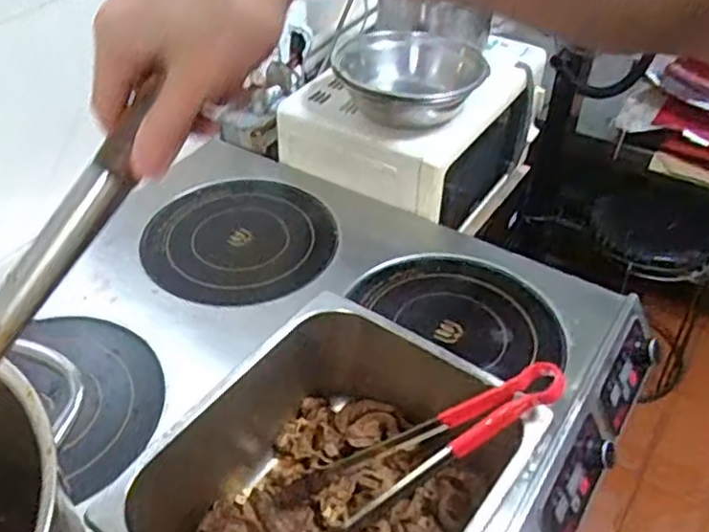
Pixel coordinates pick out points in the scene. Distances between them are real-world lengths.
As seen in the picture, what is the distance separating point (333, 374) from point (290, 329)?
9.9 cm

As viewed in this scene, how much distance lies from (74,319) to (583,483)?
2.126ft

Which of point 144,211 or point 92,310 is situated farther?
point 144,211

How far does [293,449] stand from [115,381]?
23.4cm

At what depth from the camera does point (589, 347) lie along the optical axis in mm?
904

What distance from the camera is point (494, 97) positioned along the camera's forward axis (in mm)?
1226

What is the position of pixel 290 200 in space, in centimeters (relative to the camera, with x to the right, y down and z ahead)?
(-9.9, -10.1, 109.3)

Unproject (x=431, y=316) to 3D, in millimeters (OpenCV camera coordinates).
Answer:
(97, 64, 916)

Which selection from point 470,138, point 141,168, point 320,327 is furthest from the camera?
point 470,138

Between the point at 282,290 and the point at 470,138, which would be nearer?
the point at 282,290

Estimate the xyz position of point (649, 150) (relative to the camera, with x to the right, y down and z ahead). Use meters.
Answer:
(0.726, -0.285, 1.796)

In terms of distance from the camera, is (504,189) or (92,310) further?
(504,189)

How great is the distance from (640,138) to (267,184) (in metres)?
1.09

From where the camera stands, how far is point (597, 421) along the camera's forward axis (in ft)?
2.71

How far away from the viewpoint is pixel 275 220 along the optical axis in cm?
105.6

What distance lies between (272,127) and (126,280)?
40.4 centimetres

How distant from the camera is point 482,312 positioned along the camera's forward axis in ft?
3.02

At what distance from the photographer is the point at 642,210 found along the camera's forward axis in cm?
179.8

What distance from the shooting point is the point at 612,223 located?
1.76 m

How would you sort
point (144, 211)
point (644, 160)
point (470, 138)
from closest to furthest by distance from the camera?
point (144, 211), point (470, 138), point (644, 160)

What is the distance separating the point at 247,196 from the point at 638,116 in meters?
1.15

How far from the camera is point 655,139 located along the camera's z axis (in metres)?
1.79

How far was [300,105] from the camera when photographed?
1106 mm
